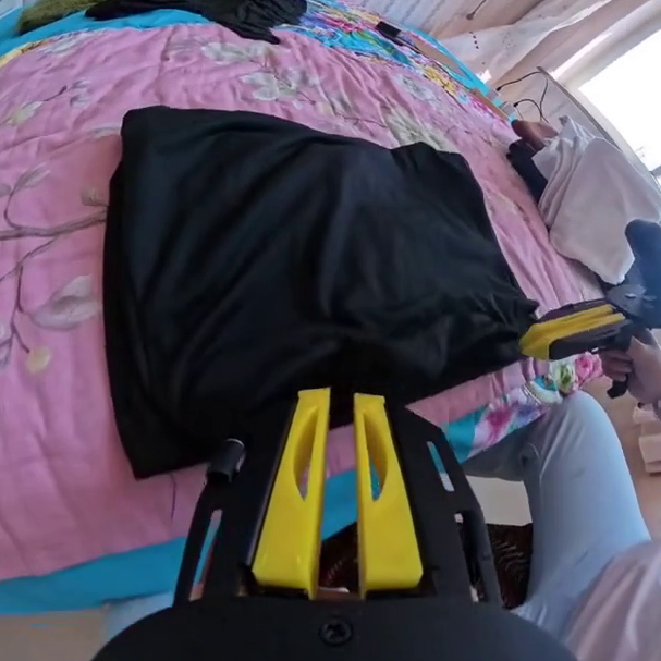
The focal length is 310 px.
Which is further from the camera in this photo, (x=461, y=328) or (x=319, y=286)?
(x=461, y=328)

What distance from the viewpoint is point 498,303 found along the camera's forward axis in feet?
1.27

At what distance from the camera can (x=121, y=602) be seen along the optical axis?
15.5 cm

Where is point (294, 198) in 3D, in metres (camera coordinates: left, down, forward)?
(0.037, -0.135, 0.302)

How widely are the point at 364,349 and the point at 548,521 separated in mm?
439

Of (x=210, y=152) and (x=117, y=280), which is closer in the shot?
(x=117, y=280)

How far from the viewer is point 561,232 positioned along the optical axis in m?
0.63

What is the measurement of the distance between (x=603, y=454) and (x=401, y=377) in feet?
1.53

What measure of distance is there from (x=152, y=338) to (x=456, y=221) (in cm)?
40.9

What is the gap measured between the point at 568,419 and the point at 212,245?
673 millimetres

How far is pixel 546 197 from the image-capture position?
667 mm

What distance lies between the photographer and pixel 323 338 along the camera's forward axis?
0.863 ft

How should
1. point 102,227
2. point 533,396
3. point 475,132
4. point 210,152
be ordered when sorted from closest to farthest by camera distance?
point 102,227, point 210,152, point 533,396, point 475,132

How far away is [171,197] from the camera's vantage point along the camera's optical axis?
0.805 ft

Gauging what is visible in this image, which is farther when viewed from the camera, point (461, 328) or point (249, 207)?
point (461, 328)

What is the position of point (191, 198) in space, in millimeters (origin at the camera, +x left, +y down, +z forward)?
(125, -123, 254)

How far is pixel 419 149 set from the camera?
0.47 m

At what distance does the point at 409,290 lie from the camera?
32.3cm

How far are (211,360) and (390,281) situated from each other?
19.3 centimetres

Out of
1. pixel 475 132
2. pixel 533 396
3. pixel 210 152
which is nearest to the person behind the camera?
pixel 210 152

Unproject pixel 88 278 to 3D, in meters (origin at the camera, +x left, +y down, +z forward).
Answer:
(0.193, -0.051, 0.204)

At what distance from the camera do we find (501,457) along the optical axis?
23.48 inches

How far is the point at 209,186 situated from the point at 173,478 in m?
0.25
